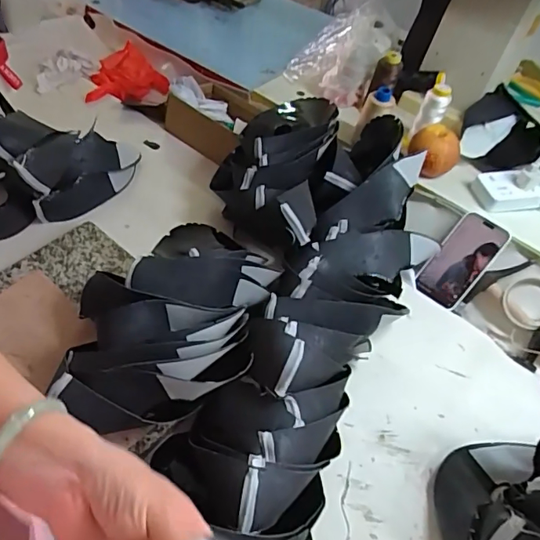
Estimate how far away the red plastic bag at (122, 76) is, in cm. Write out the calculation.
Opposite edges: (90, 80), (168, 80)
Actual size across the line of sight ≈ 19.7 cm
Apparent size = 168 - 90 = 78 px
Focal length ≈ 490 px
Distance from the camera = focal length · actual size / apparent size = 490 · 19.7 / 78 = 123.8 cm
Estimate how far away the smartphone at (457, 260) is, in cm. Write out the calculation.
Opposite edges: (492, 222), (431, 298)
Actual size across the line of sight ≈ 16.6 cm
Apparent size = √((492 - 431)² + (298 - 222)²) = 97 px
Distance from the camera = focal length · actual size / apparent size = 490 · 16.6 / 97 = 83.9 cm
